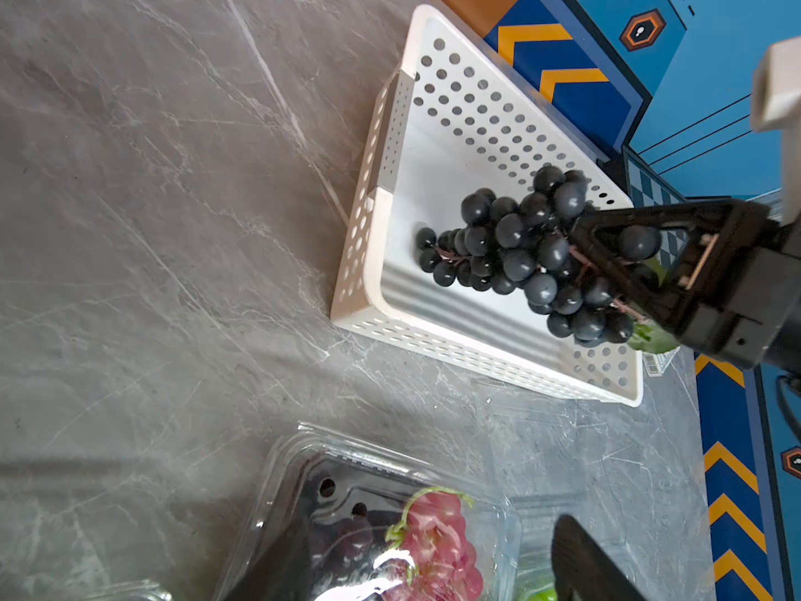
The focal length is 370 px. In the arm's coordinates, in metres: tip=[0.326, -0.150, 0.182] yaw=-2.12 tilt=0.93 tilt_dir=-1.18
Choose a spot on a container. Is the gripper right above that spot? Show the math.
Container: pixel (386, 593)
Going straight down, the gripper lands at: (306, 488)
Gap right in the picture ≈ 0.049 m
Gap up in the picture ≈ -0.053 m
Picture right, in the arm's axes = (cos(yaw), sin(yaw)) = (cos(-2.12), sin(-2.12)) = (-0.522, -0.853)
Picture up, in the arm's axes = (-sin(yaw), cos(yaw)) = (0.853, -0.522)
Move = gap right × picture right + gap up × picture up = 0.049 × (-0.522, -0.853) + (-0.053) × (0.853, -0.522) = (-0.071, -0.014) m
Target = tip + move = (0.326, -0.150) + (-0.071, -0.014) = (0.255, -0.164) m
Length of the move = √((-0.071)² + (-0.014)²) = 0.072 m
Lined up (within 0.02 m)? 0.072 ≥ 0.02, so no
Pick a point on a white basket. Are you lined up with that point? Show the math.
White basket: pixel (441, 147)
Going straight down, the gripper lands at: (306, 488)
Gap right in the picture ≈ 0.130 m
Gap up in the picture ≈ 0.261 m
Picture right, in the arm's axes = (cos(yaw), sin(yaw)) = (cos(-2.12), sin(-2.12)) = (-0.522, -0.853)
Picture up, in the arm's axes = (-sin(yaw), cos(yaw)) = (0.853, -0.522)
Move = gap right × picture right + gap up × picture up = 0.130 × (-0.522, -0.853) + 0.261 × (0.853, -0.522) = (0.155, -0.247) m
Target = tip + move = (0.326, -0.150) + (0.155, -0.247) = (0.481, -0.397) m
Length of the move = √(0.155² + (-0.247)²) = 0.292 m
Lined up (within 0.02 m)? 0.292 ≥ 0.02, so no
